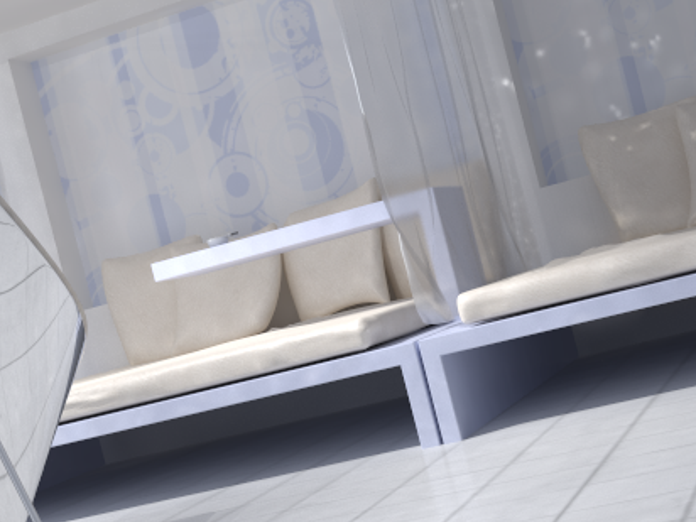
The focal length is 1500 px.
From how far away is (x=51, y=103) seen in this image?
698 cm

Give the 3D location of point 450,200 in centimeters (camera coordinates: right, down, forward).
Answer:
(34, -20, 495)

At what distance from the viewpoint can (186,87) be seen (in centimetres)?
676

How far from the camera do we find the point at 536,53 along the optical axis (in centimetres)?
627

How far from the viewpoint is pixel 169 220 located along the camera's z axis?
6.82m

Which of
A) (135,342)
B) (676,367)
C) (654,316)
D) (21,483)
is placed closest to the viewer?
(21,483)

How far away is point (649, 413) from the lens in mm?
3728

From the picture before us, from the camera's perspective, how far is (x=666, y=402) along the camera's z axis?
3846 mm

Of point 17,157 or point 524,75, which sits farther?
point 17,157

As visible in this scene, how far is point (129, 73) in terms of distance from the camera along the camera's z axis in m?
6.85

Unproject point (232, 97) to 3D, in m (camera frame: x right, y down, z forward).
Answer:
(-0.51, -0.73, 6.70)

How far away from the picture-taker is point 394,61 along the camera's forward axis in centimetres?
473

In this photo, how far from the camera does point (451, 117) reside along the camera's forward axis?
17.4ft

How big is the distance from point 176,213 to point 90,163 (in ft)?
1.60

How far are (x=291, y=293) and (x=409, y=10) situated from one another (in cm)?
175

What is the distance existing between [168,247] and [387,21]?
7.19ft

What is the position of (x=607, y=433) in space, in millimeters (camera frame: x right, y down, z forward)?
(617, 410, 3550)

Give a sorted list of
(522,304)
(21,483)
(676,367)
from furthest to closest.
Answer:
(676,367) > (522,304) > (21,483)

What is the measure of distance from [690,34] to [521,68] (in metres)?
0.70

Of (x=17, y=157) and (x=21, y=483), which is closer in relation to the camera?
(x=21, y=483)

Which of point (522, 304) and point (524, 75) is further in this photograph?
point (524, 75)

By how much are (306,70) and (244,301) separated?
3.57 feet

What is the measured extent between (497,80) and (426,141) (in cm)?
132
